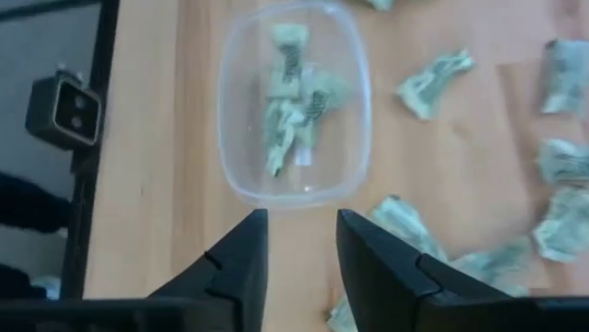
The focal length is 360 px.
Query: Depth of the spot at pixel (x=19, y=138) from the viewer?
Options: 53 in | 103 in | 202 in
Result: 53 in
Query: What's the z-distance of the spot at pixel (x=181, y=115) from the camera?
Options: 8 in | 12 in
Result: 12 in
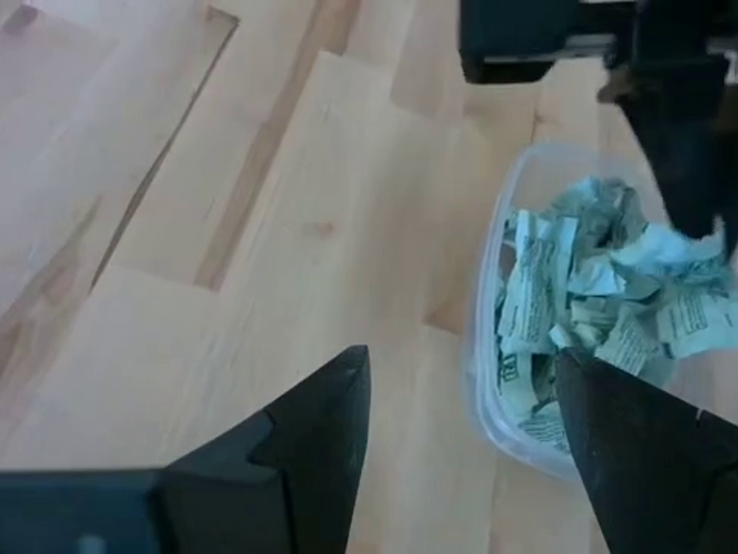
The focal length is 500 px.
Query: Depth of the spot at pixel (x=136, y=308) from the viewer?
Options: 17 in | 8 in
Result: 8 in
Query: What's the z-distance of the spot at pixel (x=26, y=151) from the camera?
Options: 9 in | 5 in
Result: 9 in
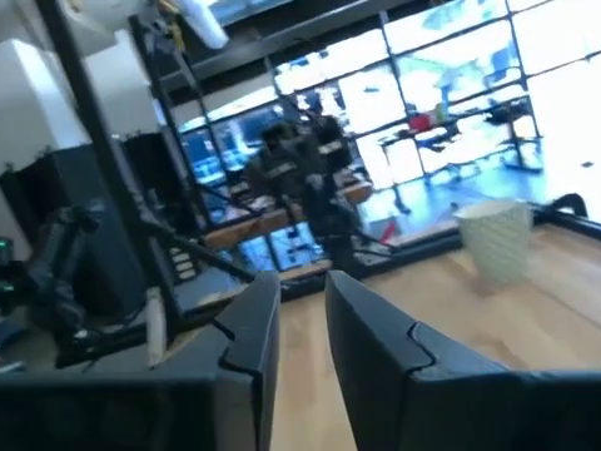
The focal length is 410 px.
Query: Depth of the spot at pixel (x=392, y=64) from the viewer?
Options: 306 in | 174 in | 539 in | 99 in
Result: 174 in
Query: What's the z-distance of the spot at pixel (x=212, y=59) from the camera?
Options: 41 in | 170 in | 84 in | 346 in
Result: 170 in
